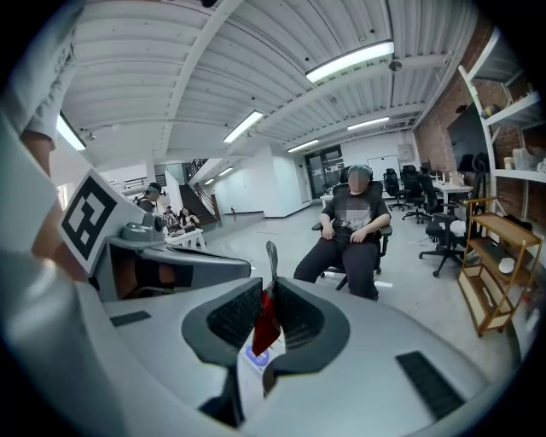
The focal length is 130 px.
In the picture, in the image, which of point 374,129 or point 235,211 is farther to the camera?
point 235,211

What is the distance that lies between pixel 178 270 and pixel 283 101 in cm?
314.8

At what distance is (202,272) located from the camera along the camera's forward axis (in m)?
0.097

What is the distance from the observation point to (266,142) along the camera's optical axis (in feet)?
13.855

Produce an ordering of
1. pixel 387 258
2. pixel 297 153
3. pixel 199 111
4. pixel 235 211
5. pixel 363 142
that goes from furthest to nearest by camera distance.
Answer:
1. pixel 235 211
2. pixel 297 153
3. pixel 363 142
4. pixel 199 111
5. pixel 387 258

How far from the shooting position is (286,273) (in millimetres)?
1597

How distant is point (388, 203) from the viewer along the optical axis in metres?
3.420

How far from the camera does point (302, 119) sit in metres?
2.949

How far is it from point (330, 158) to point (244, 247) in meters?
4.592

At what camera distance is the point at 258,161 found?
15.643 ft

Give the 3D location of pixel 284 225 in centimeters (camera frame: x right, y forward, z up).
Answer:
(42.7, 388.0, -27.6)

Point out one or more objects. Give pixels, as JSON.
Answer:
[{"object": "thin grey strip", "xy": [270, 257]}, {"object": "small red tea bag", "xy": [266, 323]}]

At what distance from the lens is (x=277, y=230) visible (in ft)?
11.426

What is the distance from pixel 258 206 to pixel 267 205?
477 millimetres

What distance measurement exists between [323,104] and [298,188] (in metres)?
3.314

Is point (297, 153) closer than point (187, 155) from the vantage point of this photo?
No

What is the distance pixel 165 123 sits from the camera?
5.698ft

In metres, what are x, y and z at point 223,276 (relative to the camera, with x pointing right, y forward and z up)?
(-0.042, 0.107, -0.054)
